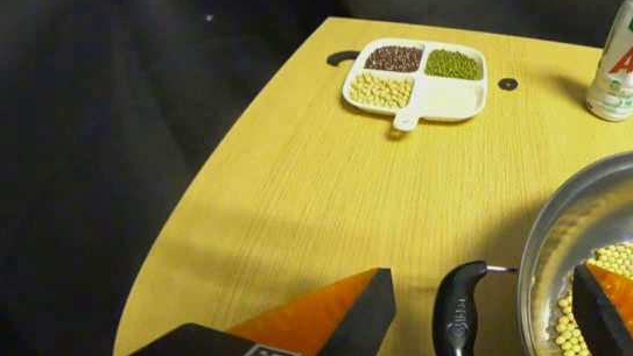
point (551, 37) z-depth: 54.2 centimeters.
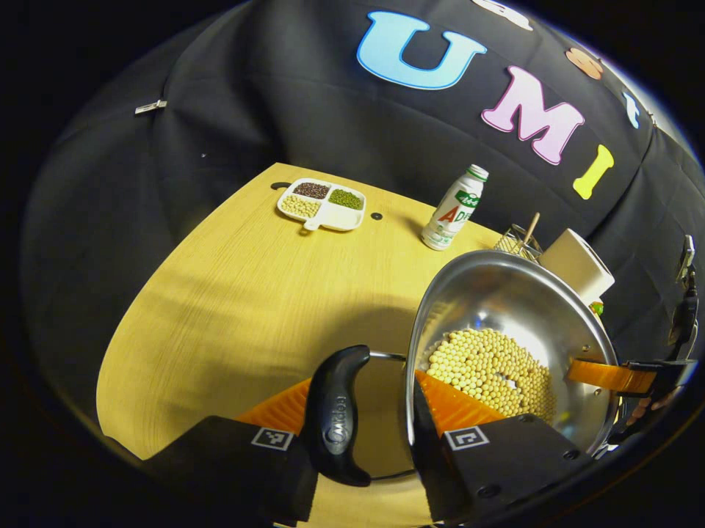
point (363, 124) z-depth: 55.0 centimeters.
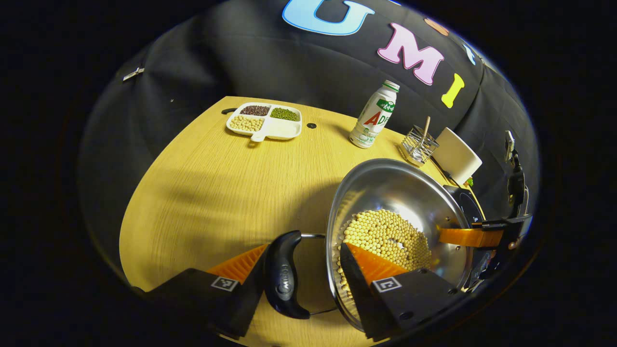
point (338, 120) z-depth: 47.2 centimeters.
